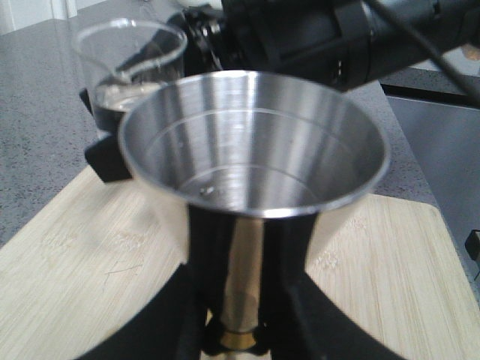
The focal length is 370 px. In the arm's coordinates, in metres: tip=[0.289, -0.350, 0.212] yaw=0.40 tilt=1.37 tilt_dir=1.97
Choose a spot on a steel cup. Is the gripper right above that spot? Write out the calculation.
Steel cup: pixel (254, 142)
Spot straight below the gripper: (239, 270)
Offset right in the picture ≈ 0.001 m
Offset up in the picture ≈ -0.002 m
Picture right, in the arm's axes = (cos(yaw), sin(yaw)) = (cos(0.40), sin(0.40)) = (0.921, 0.389)
Picture up, in the arm's axes = (-sin(yaw), cos(yaw)) = (-0.389, 0.921)
Move = offset right · picture right + offset up · picture up = 0.001 · (0.921, 0.389) + (-0.002) · (-0.389, 0.921) = (0.002, -0.001) m
Target = tip + move = (0.289, -0.350) + (0.002, -0.001) = (0.291, -0.351) m
Length of the move = √(0.002² + (-0.001)²) = 0.002 m
Lined up (within 0.02 m)? 0.002 < 0.02, so yes
